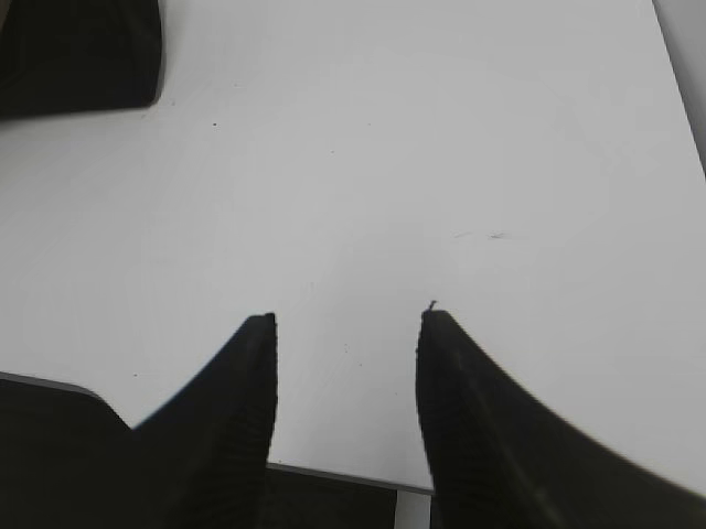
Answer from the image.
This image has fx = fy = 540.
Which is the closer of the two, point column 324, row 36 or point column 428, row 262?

point column 428, row 262

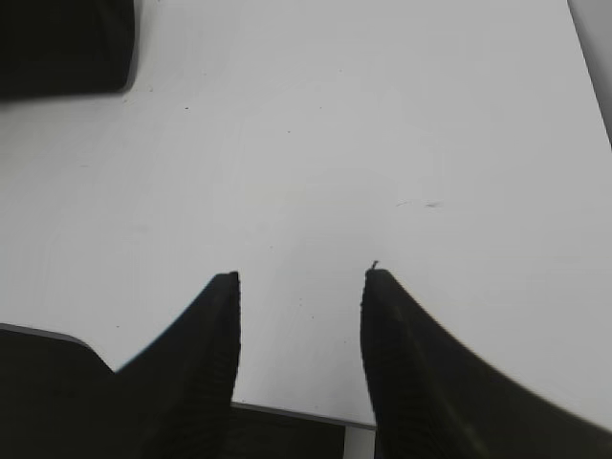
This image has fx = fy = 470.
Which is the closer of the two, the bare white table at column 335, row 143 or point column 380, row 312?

point column 380, row 312

